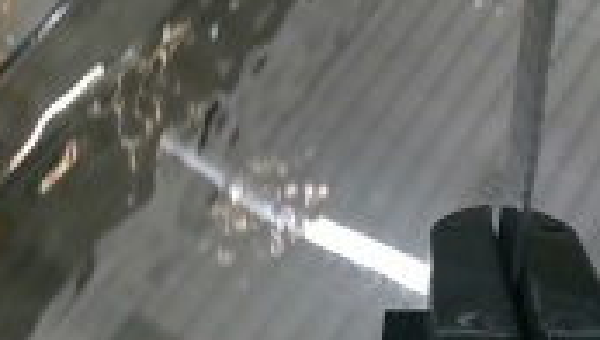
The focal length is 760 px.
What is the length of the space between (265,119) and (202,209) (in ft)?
0.12

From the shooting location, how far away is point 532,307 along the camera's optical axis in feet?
0.26

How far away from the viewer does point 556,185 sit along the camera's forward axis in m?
0.23

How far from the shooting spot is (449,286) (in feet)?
0.28

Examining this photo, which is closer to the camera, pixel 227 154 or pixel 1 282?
pixel 1 282

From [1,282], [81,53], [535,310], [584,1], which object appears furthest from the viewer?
[584,1]

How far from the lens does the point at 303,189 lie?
0.25m

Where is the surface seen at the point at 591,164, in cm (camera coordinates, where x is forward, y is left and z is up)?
(23.3, -9.4, 0.2)

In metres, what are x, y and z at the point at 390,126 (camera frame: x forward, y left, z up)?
(0.253, -0.031, 0.014)

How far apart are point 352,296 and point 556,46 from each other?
11.5 centimetres

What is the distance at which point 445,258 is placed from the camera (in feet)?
0.30

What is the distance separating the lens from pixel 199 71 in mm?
212

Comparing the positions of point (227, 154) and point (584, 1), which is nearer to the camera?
point (227, 154)

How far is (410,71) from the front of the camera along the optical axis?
0.26m

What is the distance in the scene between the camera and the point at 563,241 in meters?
0.09

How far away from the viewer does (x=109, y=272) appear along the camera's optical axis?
22.0 cm

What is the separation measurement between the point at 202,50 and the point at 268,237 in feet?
0.21

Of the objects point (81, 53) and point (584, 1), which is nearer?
point (81, 53)

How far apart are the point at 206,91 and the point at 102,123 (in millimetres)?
37

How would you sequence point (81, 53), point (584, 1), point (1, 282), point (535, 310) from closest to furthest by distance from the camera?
1. point (535, 310)
2. point (1, 282)
3. point (81, 53)
4. point (584, 1)

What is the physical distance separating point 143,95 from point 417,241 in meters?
0.09

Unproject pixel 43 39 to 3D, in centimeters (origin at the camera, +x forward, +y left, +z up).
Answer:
(19.7, 6.1, 3.1)
